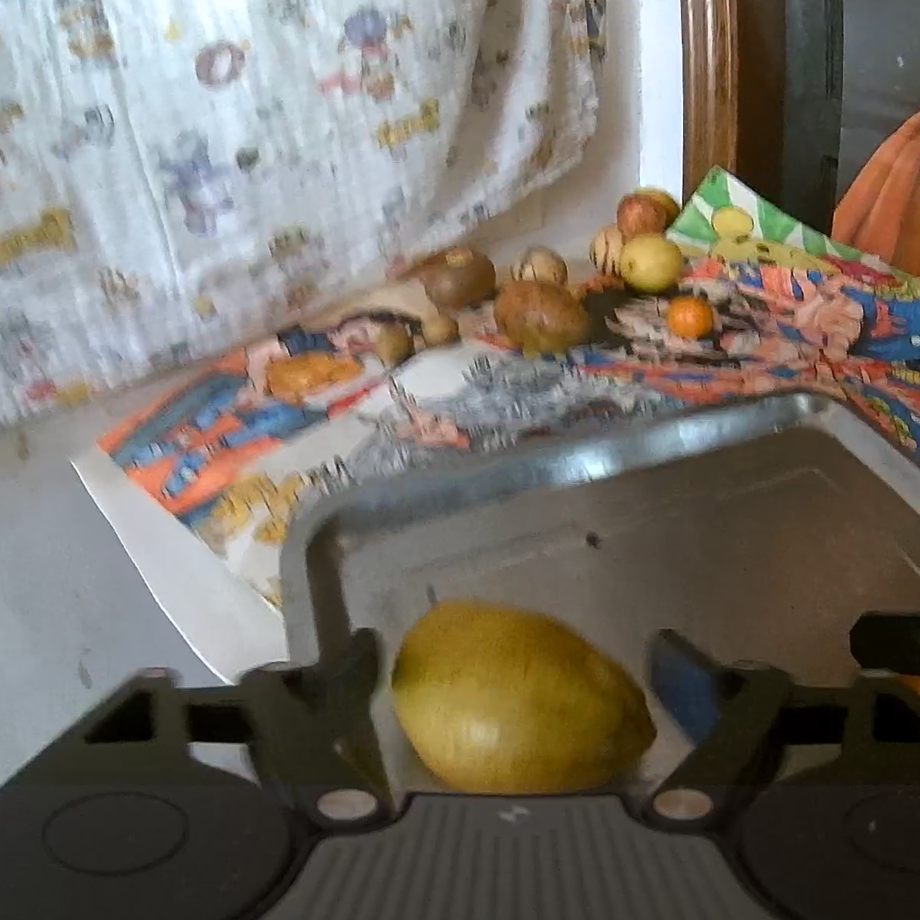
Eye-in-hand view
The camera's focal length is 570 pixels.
Input: If the photo were rotated a quarter turn clockwise, would the lemon located at (649, 261) end up nearer the top or bottom?
(a) top (b) bottom
Output: (b)
Input: If the gripper is at the image centre, which way, left or right, must it move in the image to reach the lemon located at (649, 261)?
(a) left (b) right
Output: (b)
